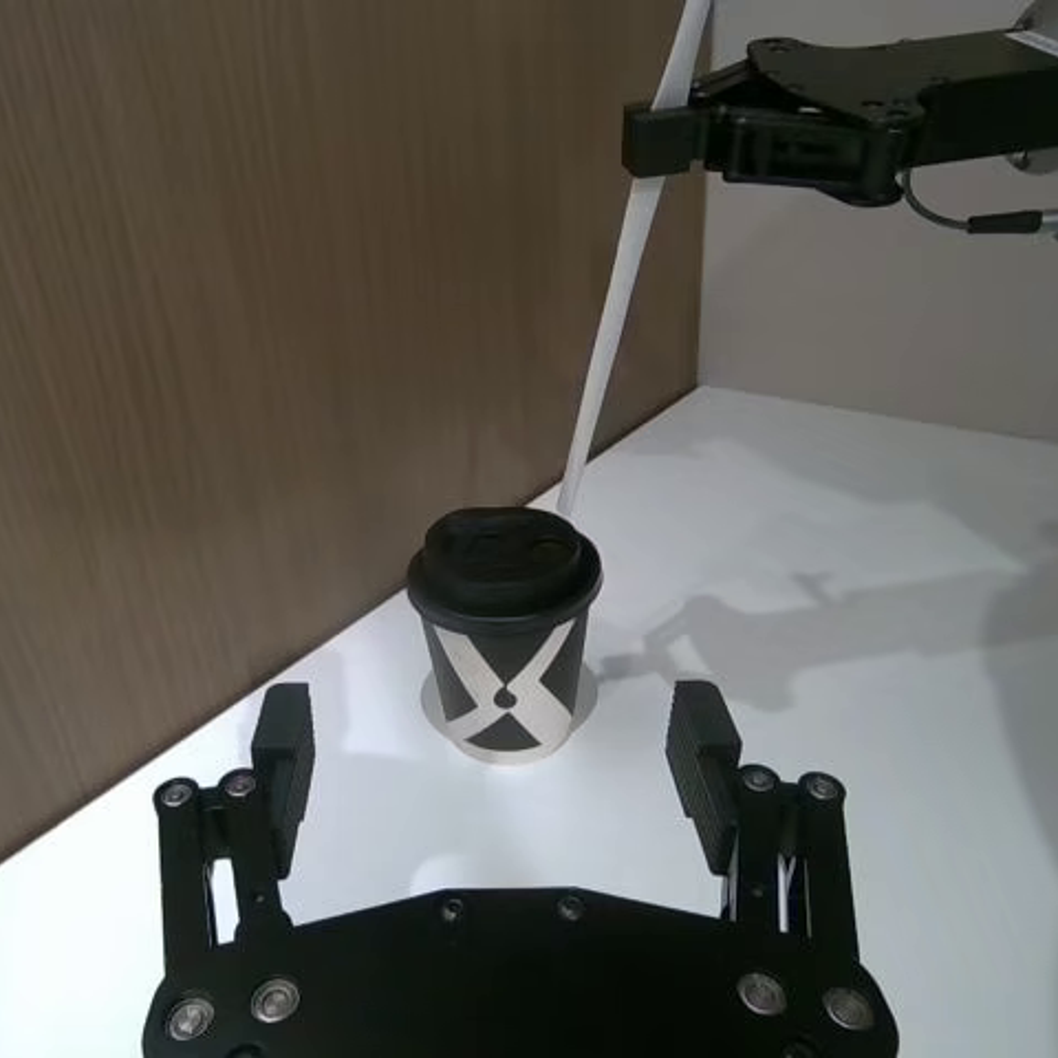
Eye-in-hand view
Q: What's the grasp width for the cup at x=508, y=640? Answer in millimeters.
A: 78 millimeters
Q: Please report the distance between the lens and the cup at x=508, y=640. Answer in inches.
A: 14.7 inches
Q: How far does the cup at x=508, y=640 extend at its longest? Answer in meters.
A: 0.120 meters
